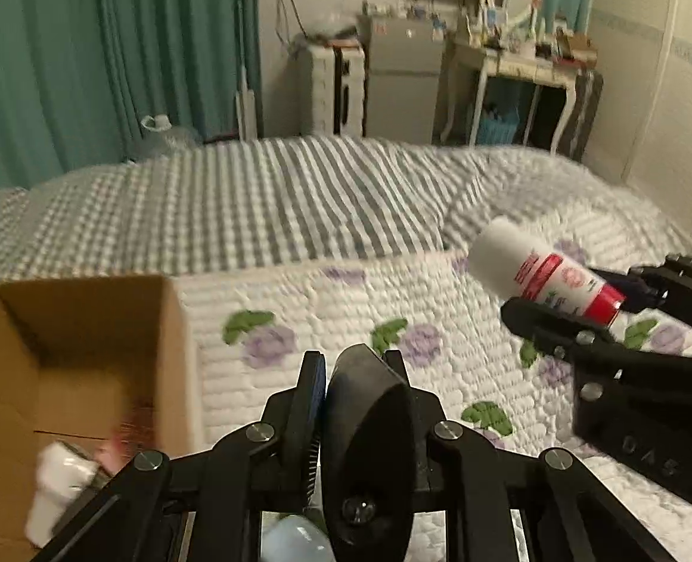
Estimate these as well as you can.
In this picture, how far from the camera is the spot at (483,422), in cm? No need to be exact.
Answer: 30 cm.
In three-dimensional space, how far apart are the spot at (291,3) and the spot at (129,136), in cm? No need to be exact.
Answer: 125 cm.
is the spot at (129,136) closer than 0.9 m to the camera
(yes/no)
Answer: No.
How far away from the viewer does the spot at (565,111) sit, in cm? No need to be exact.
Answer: 186 cm.
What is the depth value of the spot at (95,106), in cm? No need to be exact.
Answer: 146 cm.
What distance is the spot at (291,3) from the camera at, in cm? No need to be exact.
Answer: 159 cm.
